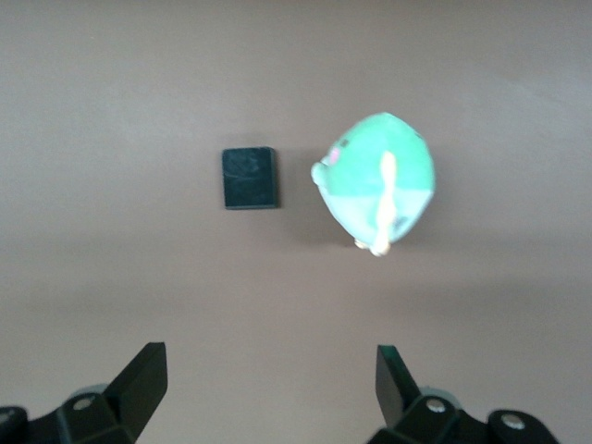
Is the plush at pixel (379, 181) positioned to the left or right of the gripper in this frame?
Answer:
From what I can see, right.
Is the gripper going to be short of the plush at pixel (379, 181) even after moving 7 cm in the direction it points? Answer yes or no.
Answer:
Yes
